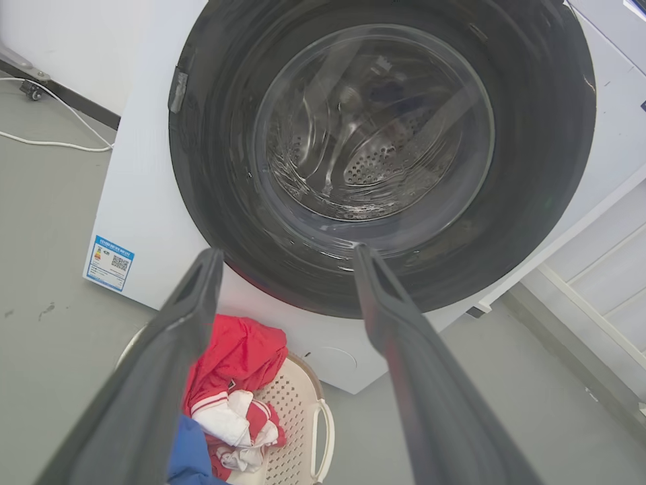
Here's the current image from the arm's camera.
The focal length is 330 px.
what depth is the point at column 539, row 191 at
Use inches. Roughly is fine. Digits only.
16
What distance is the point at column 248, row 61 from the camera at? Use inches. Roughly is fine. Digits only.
14
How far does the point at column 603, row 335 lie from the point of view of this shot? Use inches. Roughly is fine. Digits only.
68
